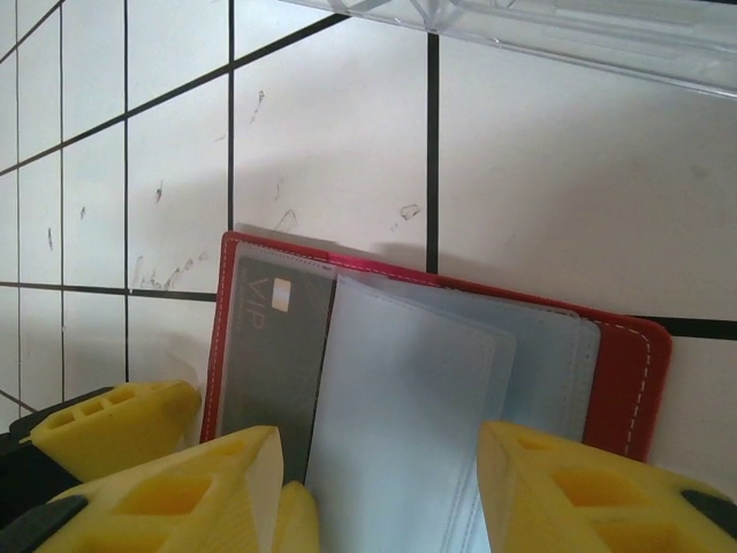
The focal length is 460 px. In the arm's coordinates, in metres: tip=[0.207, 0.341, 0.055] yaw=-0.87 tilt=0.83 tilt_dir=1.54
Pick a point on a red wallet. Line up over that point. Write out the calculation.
Red wallet: at (633, 360)
Spot straight below the gripper: (461, 415)
Error right in the image ≈ 0.039 m
Error up in the image ≈ 0.017 m
Image right, in the arm's axes = (cos(yaw), sin(yaw)) = (cos(-0.87), sin(-0.87)) = (0.645, -0.764)
Image up, in the arm's axes = (-sin(yaw), cos(yaw)) = (0.764, 0.645)
Move = error right × image right + error up × image up = 0.039 × (0.645, -0.764) + 0.017 × (0.764, 0.645) = (0.038, -0.019) m
Goal = tip + move = (0.207, 0.341) + (0.038, -0.019) = (0.245, 0.322) m
Length of the move = √(0.038² + (-0.019)²) = 0.042 m
Lined up before the move (within 0.02 m)? 0.042 ≥ 0.02, so no
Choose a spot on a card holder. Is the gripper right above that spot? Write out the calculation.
Card holder: at (410, 373)
Spot straight below the gripper: (461, 415)
Error right in the image ≈ -0.016 m
Error up in the image ≈ 0.011 m
Image right, in the arm's axes = (cos(yaw), sin(yaw)) = (cos(-0.87), sin(-0.87)) = (0.645, -0.764)
Image up, in the arm's axes = (-sin(yaw), cos(yaw)) = (0.764, 0.645)
Move = error right × image right + error up × image up = -0.016 × (0.645, -0.764) + 0.011 × (0.764, 0.645) = (-0.002, 0.019) m
Goal = tip + move = (0.207, 0.341) + (-0.002, 0.019) = (0.205, 0.360) m
Length of the move = √((-0.002)² + 0.019²) = 0.019 m
Lined up (within 0.02 m)? 0.019 < 0.02, so yes
